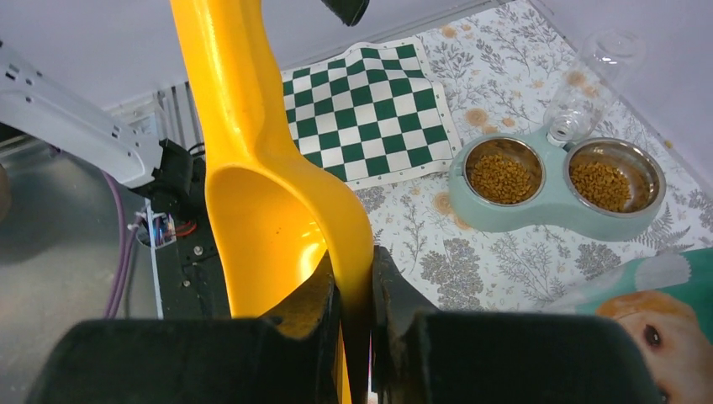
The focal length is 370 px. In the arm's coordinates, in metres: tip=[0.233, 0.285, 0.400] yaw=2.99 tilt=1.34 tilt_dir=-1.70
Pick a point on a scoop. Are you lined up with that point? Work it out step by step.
Scoop: at (286, 212)
Spot straight below the gripper: (357, 250)
Gap right in the picture ≈ -0.026 m
Gap up in the picture ≈ 0.012 m
Picture right, in the arm's axes = (cos(yaw), sin(yaw)) = (cos(2.99), sin(2.99)) = (-0.989, 0.151)
Picture up, in the arm's axes = (-sin(yaw), cos(yaw)) = (-0.151, -0.989)
Move = gap right × picture right + gap up × picture up = -0.026 × (-0.989, 0.151) + 0.012 × (-0.151, -0.989) = (0.024, -0.016) m
Goal = tip + move = (0.233, 0.285) + (0.024, -0.016) = (0.257, 0.269) m
Distance to move = √(0.024² + (-0.016)²) = 0.029 m
Lined up (within 0.02 m)? 0.029 ≥ 0.02, so no
